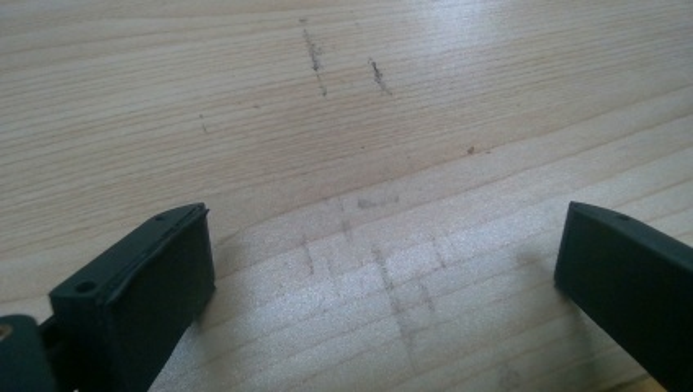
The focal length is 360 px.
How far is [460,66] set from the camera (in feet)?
0.436

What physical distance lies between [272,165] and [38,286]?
7.3 centimetres

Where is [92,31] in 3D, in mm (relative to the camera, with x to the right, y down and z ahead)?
(-103, -66, 142)

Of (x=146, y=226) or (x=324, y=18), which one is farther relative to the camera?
(x=324, y=18)

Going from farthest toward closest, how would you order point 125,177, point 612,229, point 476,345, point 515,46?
1. point 515,46
2. point 125,177
3. point 476,345
4. point 612,229

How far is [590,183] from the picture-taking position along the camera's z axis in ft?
0.364

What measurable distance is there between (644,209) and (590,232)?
0.053 m

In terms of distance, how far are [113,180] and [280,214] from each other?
0.183 ft

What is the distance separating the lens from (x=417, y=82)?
0.129m

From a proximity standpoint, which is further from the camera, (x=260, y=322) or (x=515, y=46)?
(x=515, y=46)

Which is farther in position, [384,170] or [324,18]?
[324,18]

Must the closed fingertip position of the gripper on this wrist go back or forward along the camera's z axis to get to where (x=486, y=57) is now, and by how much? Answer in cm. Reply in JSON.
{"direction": "forward", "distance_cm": 2.1}

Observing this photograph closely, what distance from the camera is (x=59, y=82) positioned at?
0.130 meters

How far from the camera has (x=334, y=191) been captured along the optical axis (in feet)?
0.361

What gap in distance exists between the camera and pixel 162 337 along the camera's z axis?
68 millimetres

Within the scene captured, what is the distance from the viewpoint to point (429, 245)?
102 mm

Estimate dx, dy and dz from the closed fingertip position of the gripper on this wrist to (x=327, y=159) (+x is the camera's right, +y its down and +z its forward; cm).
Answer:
(-1.6, -1.9, 0.2)

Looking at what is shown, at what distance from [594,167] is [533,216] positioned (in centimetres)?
2.9

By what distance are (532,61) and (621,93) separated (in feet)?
0.108

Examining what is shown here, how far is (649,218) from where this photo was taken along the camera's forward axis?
0.106m

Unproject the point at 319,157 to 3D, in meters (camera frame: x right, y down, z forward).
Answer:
(-0.009, -0.012, 0.115)

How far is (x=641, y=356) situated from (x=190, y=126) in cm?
13.3

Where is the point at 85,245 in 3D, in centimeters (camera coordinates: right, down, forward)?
(-7.6, 1.5, 10.3)

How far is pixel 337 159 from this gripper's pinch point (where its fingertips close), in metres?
0.023

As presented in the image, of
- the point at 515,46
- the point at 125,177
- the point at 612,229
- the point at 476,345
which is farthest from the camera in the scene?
the point at 515,46

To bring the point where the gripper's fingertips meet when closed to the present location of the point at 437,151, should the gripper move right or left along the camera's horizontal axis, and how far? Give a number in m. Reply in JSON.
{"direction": "right", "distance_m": 0.020}

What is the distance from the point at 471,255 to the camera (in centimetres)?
10.1
